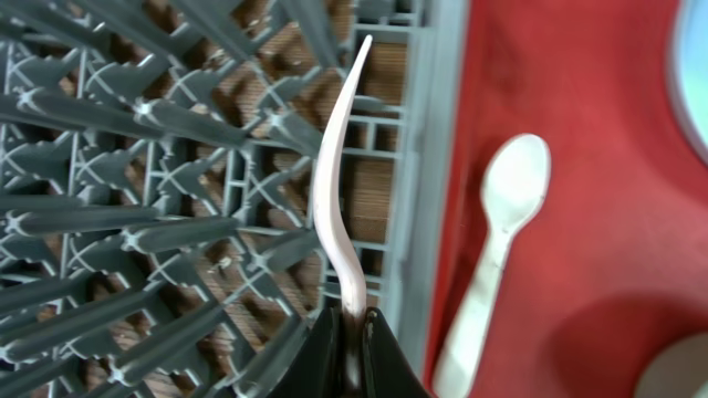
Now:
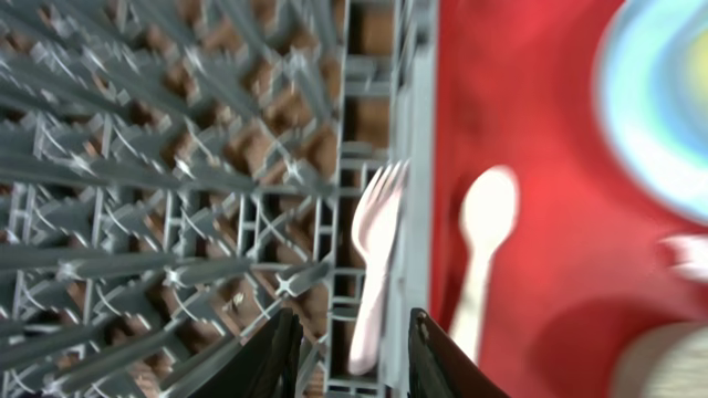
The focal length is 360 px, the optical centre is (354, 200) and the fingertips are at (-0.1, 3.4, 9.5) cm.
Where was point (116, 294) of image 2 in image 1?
[89, 250]
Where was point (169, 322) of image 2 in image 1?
[148, 283]
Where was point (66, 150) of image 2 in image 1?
[34, 87]
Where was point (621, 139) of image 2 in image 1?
[691, 108]
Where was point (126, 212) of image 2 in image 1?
[102, 161]
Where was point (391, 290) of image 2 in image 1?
[389, 270]
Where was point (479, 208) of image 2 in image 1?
[503, 180]
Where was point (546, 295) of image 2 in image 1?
[572, 285]
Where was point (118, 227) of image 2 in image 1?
[92, 177]
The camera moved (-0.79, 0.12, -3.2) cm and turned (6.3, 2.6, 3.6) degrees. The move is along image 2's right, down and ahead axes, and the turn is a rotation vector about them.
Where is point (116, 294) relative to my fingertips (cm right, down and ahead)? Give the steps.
Same point in image 1: (89, 250)
Lens distortion: small
With the camera's turn undone = (89, 250) rotated by (-6.3, -2.6, -3.6) degrees = (61, 312)
Disparity in x = 61 - 116 = -55 px
Pixels from centre = 61 - 354 = -293 px
Depth = (focal length * move right - pixels from centre * move ahead) / disparity = (360 * (-0.79) - (-293) * (-3.2)) / (-55) = (-284.4 - 937.6) / (-55) = -1222 / (-55) = 22.2 cm
Right of the camera ~ -14.9 cm
Down from the camera ~ 5.9 cm
From the fingertips = (right, down, depth) - fingertips = (-14.9, 5.9, 22.2) - (-0.1, 3.4, 9.5) = (-14.8, 2.5, 12.7) cm
Is that point where the fingertips would close? no
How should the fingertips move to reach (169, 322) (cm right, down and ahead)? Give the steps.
Same point in image 1: (148, 283)
Lens distortion: small
With the camera's turn undone = (148, 283) rotated by (-6.3, -2.6, -3.6) degrees = (125, 343)
Disparity in x = 125 - 169 = -44 px
Pixels from centre = 125 - 354 = -229 px
Depth = (focal length * move right - pixels from centre * move ahead) / disparity = (360 * (-0.79) - (-229) * (-3.2)) / (-44) = (-284.4 - 732.8) / (-44) = -1017.2 / (-44) = 23.1 cm
Right of the camera ~ -11.9 cm
Down from the camera ~ 8.0 cm
From the fingertips = (right, down, depth) - fingertips = (-11.9, 8.0, 23.1) - (-0.1, 3.4, 9.5) = (-11.8, 4.6, 13.6) cm
Is that point where the fingertips would close? no
